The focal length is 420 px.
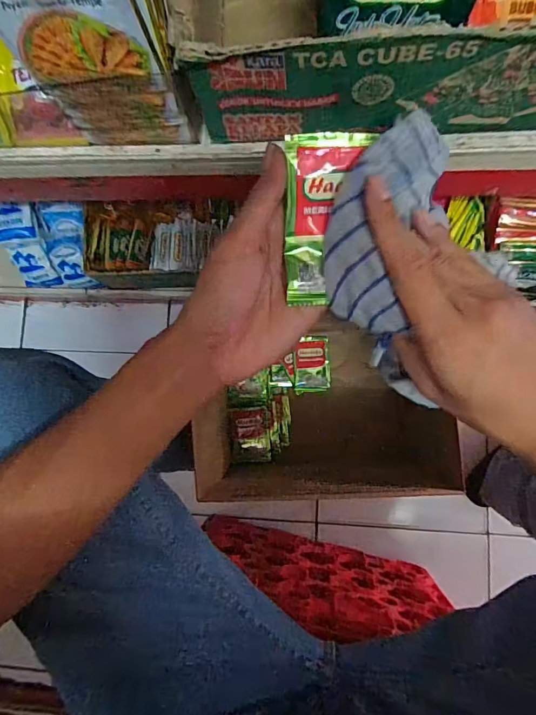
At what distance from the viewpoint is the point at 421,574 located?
68.3 cm

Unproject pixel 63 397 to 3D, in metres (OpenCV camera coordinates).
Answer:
(-0.167, 0.032, 0.339)

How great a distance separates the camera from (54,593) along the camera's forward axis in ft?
0.94

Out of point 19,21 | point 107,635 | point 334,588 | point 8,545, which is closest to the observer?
point 19,21

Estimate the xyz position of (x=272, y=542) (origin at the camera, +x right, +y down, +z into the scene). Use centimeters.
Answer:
(0.8, 30.9, 69.4)

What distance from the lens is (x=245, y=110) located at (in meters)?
0.28

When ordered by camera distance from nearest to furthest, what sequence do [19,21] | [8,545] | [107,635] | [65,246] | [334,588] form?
1. [19,21]
2. [8,545]
3. [107,635]
4. [334,588]
5. [65,246]

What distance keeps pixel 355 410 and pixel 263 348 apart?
0.53m

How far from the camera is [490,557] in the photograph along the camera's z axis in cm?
72.9

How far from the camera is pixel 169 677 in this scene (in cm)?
31.9

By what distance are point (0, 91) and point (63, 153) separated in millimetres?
60

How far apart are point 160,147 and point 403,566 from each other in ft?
2.36

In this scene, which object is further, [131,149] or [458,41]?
[131,149]

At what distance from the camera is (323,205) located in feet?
0.83

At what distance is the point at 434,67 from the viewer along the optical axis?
0.24m

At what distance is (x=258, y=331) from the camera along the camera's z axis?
26.1 centimetres

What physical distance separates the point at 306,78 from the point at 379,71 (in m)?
0.04

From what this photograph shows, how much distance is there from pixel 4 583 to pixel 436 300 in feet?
1.03

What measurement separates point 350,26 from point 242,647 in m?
0.46

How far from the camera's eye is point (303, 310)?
0.27 m

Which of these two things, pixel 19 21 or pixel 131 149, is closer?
pixel 19 21

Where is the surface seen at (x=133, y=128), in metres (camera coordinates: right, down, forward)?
(-0.098, -0.167, 0.303)

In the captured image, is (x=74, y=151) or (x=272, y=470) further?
(x=272, y=470)
